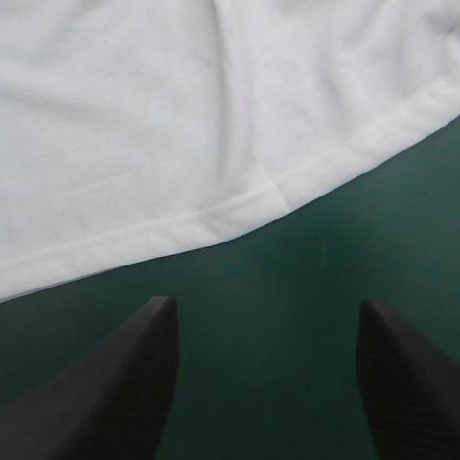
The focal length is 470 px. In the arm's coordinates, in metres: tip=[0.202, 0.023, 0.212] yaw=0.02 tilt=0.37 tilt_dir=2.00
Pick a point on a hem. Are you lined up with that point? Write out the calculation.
Hem: at (245, 205)
Where the gripper would land: (301, 263)
Offset right in the image ≈ -0.030 m
Offset up in the image ≈ 0.031 m
Image right, in the arm's axes = (cos(yaw), sin(yaw)) = (cos(0.02), sin(0.02)) = (1.000, 0.020)
Image up, in the arm's axes = (-sin(yaw), cos(yaw)) = (-0.020, 1.000)
Move = offset right × image right + offset up × image up = -0.030 × (1.000, 0.020) + 0.031 × (-0.020, 1.000) = (-0.031, 0.030) m
Target = tip + move = (0.202, 0.023) + (-0.031, 0.030) = (0.171, 0.053) m
Length of the move = √((-0.031)² + 0.030²) = 0.043 m
Lined up (within 0.02 m)? 0.043 ≥ 0.02, so no
